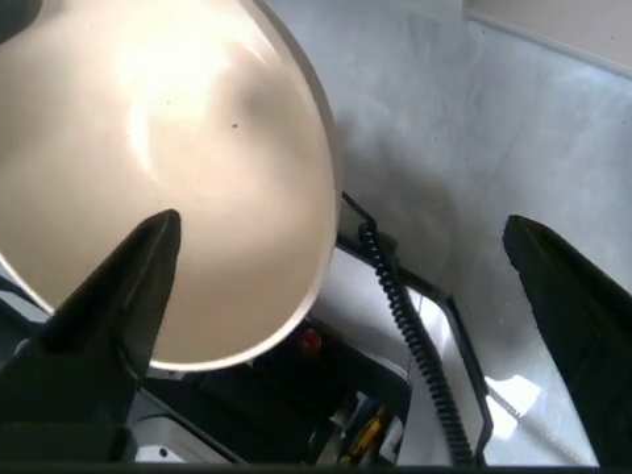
1. How far off is the spot at (576, 77) from whoever took this picture?
60.6 centimeters
2. How far would I have to move to get from the spot at (619, 161) to the spot at (327, 26) in a straight line?
48.5 centimeters
3. Roughly how far is the spot at (469, 136) from the spot at (225, 141) in the actual scene?
55.6 centimeters
